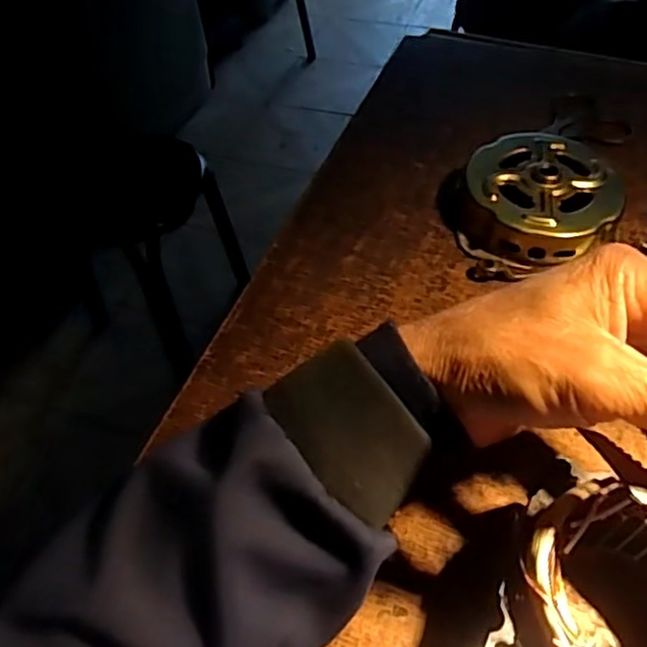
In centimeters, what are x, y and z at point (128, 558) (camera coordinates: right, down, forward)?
(-7.5, 9.0, 24.5)

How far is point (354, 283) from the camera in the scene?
0.444 meters

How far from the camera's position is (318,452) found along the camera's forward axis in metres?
0.243

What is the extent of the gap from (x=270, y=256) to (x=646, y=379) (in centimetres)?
29.5

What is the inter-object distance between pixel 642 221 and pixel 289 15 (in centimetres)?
234.6

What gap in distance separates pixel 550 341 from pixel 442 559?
157 mm

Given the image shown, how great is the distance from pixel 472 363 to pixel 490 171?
0.270 metres

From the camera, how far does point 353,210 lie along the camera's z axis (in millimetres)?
489

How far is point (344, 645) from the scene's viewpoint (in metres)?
0.304

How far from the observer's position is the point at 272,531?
236 mm

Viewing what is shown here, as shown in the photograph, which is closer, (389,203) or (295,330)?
(295,330)

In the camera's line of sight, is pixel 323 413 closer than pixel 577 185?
Yes

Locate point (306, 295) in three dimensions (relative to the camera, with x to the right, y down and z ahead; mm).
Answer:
(-11, -19, 437)

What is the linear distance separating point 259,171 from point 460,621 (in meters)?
1.395

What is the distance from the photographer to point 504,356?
0.225 meters

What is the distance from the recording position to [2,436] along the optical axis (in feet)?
4.753

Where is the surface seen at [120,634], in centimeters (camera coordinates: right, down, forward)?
(-7.5, 11.5, 23.6)

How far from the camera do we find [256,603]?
0.238 metres

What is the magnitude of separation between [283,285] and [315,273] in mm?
25

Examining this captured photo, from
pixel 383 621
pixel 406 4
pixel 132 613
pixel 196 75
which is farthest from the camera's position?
pixel 406 4

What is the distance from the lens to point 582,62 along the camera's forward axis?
61.2 cm

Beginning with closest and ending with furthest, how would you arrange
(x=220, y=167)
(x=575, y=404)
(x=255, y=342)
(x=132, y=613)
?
(x=575, y=404)
(x=132, y=613)
(x=255, y=342)
(x=220, y=167)

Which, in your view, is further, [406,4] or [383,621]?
[406,4]
